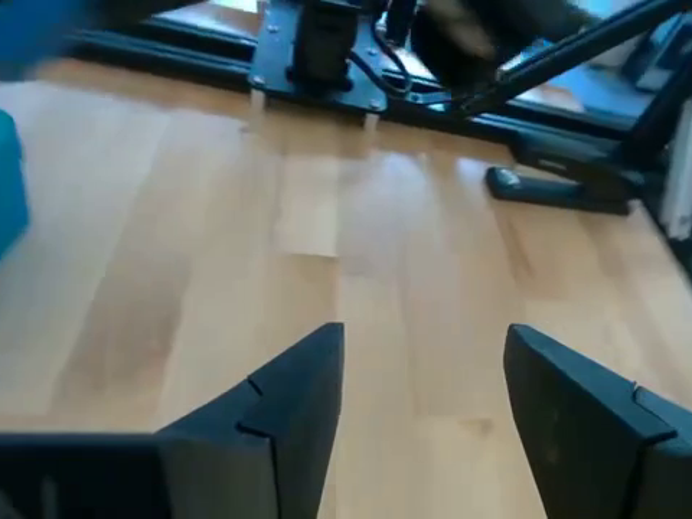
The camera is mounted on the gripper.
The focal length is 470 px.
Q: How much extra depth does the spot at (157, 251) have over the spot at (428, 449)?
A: About 0.054 m.
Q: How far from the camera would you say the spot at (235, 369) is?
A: That's 0.264 m.
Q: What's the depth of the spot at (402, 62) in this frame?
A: Estimated at 0.470 m.
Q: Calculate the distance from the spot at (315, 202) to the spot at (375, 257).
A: ~0.068 m
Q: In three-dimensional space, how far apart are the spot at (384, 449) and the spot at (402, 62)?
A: 0.375 m or so.
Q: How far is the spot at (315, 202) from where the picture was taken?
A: 0.368 m from the camera.
